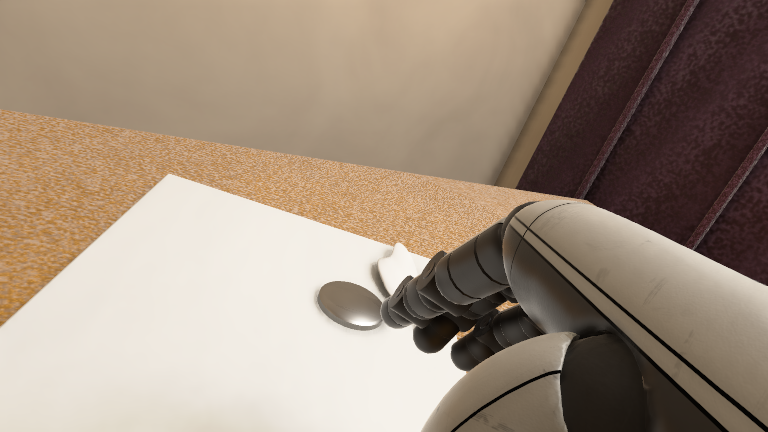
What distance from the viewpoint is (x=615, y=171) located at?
1.50 metres

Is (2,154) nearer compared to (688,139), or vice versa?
(2,154)

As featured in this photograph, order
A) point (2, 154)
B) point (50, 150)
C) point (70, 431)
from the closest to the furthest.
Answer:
point (70, 431), point (2, 154), point (50, 150)

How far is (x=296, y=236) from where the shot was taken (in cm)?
58.1

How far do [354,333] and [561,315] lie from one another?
35.8cm

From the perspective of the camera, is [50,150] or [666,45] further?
[666,45]

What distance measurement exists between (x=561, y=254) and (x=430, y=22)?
55.88 inches

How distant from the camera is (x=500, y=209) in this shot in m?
1.02

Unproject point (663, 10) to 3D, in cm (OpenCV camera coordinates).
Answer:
(80.3, -59.0, 141.8)

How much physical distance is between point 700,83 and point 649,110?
0.461 ft

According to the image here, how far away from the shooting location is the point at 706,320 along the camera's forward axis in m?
0.08

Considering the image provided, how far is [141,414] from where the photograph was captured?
306mm

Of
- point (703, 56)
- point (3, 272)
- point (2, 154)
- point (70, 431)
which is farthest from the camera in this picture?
point (703, 56)

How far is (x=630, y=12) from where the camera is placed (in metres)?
1.49

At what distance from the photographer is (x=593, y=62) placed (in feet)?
5.18

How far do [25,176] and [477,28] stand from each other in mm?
1328

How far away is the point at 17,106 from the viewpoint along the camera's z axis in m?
1.02

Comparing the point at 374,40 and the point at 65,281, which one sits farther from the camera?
the point at 374,40

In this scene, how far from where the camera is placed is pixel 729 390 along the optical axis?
0.243ft

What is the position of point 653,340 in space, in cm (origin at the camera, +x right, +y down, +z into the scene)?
(4.9, 2.2, 8.9)

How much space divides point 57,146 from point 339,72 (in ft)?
2.90

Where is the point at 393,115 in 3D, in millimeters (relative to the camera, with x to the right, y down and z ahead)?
(29, -312, 1531)

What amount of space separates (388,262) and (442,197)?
0.39 metres
